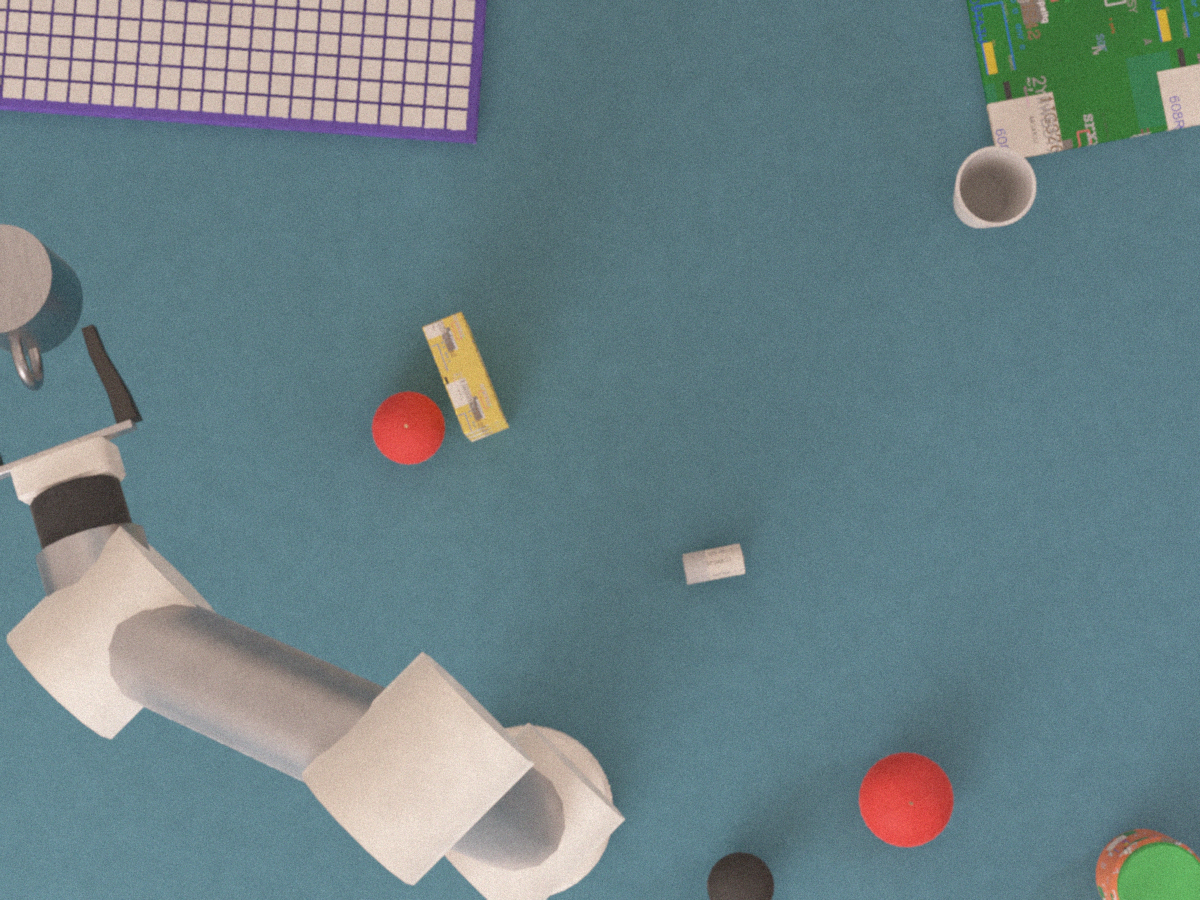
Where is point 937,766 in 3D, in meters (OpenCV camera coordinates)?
(0.283, 0.265, 2.653)

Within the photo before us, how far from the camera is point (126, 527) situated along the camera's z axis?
92.97 inches

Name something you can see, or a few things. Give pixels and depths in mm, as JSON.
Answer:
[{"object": "battery", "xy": [713, 563], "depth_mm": 2680}, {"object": "ball", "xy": [740, 878], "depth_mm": 2640}]

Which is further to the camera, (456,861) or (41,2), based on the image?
(41,2)

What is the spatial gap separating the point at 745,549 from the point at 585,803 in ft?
1.03

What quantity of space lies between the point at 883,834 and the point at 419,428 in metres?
0.52

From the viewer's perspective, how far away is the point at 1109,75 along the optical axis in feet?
8.90

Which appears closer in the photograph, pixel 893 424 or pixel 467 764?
pixel 467 764

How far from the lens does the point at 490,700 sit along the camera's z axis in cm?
270.1

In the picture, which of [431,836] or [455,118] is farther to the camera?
[455,118]

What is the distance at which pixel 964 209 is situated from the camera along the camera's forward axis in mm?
2611

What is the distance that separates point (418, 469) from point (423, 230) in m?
0.20

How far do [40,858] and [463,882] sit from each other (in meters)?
0.36

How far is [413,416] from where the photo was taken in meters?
2.65

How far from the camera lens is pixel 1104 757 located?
270.0 centimetres

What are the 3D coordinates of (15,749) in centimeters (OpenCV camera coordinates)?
(-49.8, 25.5, 269.9)

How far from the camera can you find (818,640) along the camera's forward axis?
2.70 m

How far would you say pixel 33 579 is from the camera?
2.71 metres
